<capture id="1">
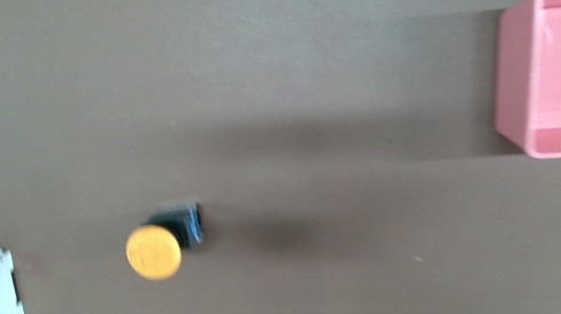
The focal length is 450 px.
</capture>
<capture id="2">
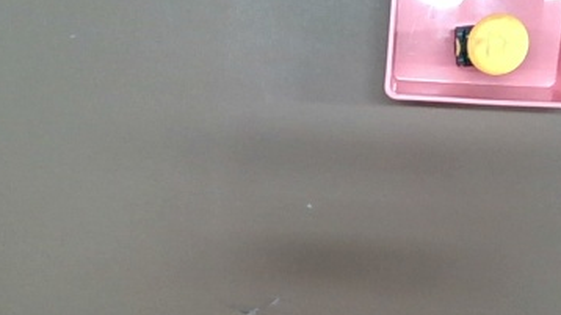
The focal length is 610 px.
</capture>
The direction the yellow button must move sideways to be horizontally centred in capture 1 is right.
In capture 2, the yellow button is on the right.
